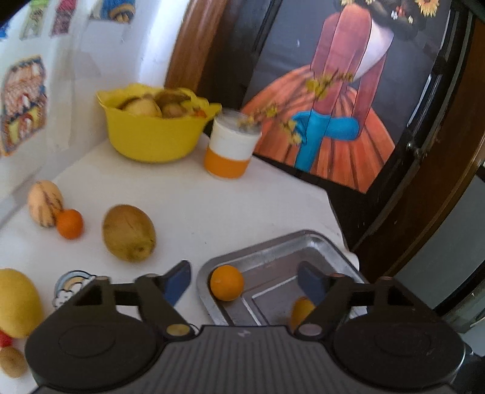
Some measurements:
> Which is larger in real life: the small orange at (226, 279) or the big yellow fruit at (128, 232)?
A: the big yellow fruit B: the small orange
A
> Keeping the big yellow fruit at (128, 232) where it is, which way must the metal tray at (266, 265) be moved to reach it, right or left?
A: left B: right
A
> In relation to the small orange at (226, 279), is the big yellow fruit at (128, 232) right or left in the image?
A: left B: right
A
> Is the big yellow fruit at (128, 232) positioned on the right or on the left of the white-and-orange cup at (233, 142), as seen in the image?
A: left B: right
A
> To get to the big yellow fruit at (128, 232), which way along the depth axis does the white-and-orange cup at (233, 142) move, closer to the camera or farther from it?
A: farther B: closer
B
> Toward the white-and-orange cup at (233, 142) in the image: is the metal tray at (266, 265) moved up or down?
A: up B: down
A
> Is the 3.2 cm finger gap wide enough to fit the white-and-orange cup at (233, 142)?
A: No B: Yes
A
